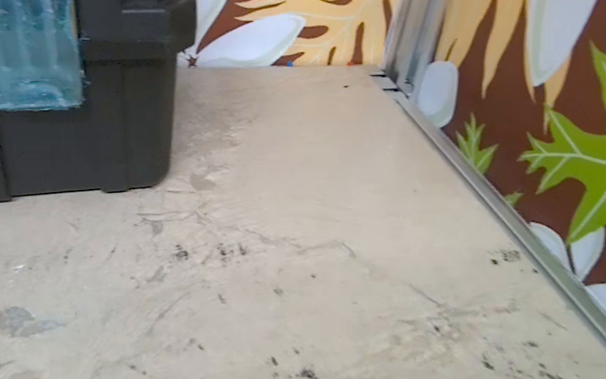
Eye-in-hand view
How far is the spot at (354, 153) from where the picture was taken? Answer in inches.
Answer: Around 15.2 inches.
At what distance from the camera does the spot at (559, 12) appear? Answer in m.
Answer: Close to 0.400 meters.
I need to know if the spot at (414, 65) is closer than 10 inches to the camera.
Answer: no
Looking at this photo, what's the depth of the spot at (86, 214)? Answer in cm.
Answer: Looks like 28.4 centimeters.
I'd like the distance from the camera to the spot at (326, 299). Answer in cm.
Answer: Somewhere near 27.4 centimeters.
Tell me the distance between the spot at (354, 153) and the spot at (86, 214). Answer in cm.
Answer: ~19.8 centimeters
